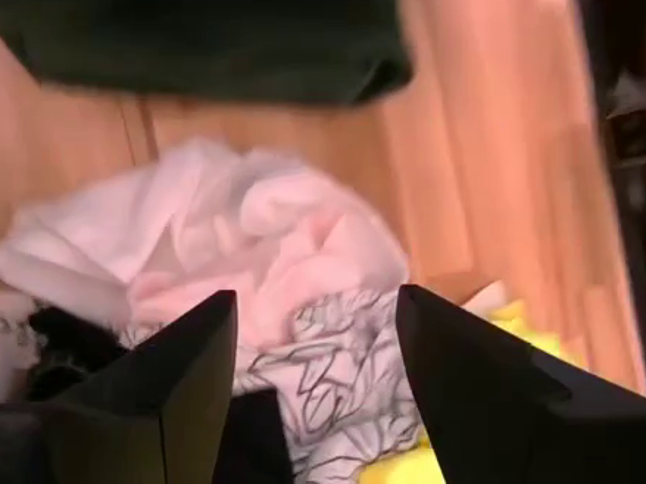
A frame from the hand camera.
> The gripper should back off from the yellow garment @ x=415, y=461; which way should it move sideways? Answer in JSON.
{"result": "left"}
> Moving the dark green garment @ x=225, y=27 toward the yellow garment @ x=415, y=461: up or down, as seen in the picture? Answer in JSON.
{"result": "down"}
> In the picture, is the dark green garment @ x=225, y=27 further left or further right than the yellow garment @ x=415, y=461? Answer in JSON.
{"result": "left"}
